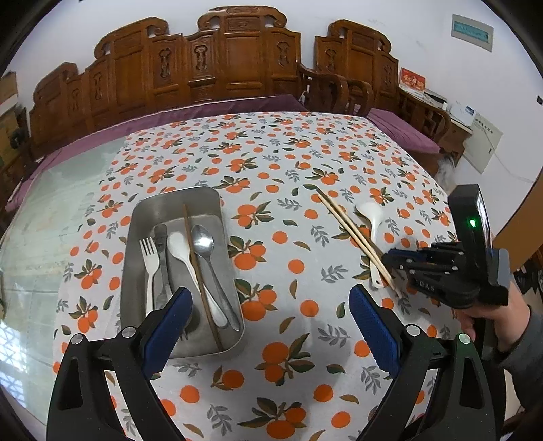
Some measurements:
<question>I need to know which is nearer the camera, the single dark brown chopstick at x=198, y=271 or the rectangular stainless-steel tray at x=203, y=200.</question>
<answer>When the single dark brown chopstick at x=198, y=271 and the rectangular stainless-steel tray at x=203, y=200 are compared by distance to the camera, the closer is the single dark brown chopstick.</answer>
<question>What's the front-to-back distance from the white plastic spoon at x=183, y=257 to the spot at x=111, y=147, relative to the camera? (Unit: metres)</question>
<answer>Relative to the white plastic spoon at x=183, y=257, the spot at x=111, y=147 is further back by 0.227 metres.</answer>
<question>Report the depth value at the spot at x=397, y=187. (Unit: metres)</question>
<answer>The z-distance from the camera to the spot at x=397, y=187 is 0.385 metres.</answer>
